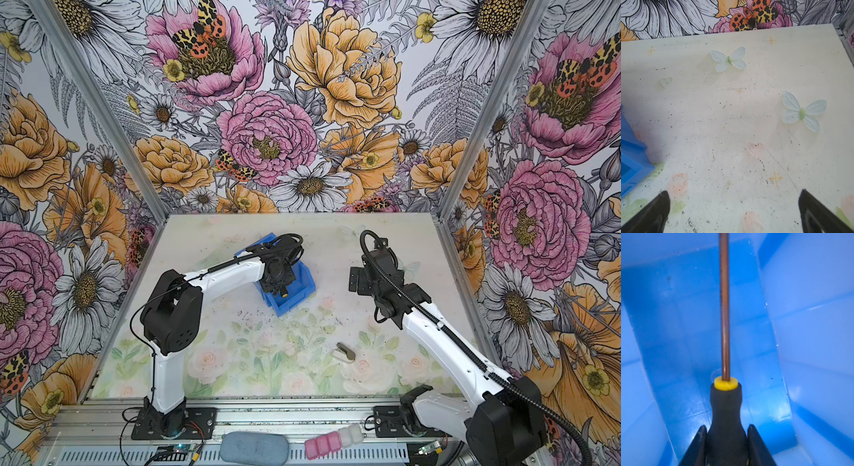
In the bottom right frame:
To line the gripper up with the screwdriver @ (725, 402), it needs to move 0.1 centimetres left.
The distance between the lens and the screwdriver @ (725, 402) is 7.5 centimetres.
